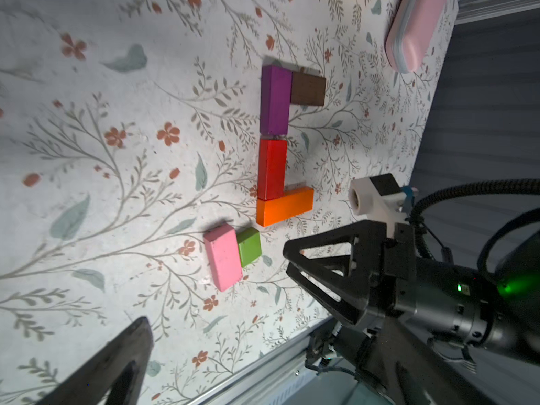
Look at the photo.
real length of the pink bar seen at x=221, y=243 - 0.06 m
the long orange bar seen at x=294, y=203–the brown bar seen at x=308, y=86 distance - 0.12 m
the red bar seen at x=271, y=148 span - 0.06 m
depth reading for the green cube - 0.24 m
